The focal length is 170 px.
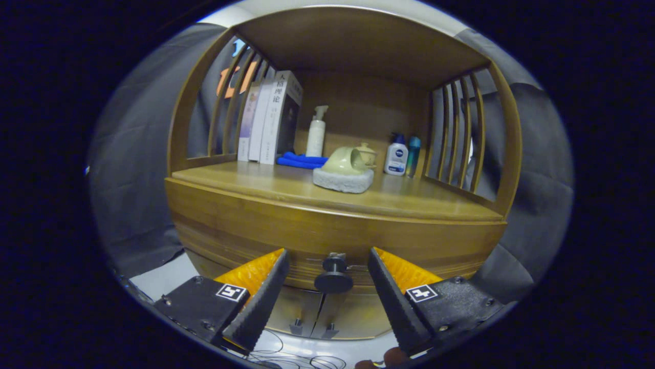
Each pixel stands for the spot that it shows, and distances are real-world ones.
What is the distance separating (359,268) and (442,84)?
0.612 meters

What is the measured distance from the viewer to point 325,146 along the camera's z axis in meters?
0.542

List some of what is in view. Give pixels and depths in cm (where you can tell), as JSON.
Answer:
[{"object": "countertop stand upright books", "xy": [268, 120]}, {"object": "white spray bottle", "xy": [316, 134], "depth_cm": 48.8}, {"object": "blue cloth", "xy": [301, 160]}, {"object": "dark round knob", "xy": [333, 279], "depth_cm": 11.4}, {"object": "grey stone block", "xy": [344, 179]}]

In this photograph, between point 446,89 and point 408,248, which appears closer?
point 408,248

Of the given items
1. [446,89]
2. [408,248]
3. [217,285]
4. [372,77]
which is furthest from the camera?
[372,77]

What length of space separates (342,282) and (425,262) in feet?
0.360

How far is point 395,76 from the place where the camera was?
0.395 meters

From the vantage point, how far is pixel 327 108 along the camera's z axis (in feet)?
1.645

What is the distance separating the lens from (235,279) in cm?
8.0

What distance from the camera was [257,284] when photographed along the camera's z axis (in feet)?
0.270

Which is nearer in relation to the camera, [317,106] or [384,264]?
[384,264]

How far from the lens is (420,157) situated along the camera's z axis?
51.2 cm

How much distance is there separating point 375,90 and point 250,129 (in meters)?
0.442

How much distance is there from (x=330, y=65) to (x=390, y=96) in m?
0.244

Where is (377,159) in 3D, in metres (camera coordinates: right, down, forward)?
(0.155, -0.107, 0.537)

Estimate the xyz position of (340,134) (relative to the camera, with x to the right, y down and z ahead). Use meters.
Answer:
(0.026, -0.201, 0.529)

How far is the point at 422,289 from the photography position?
0.066 metres

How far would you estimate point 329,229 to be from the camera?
0.462 ft
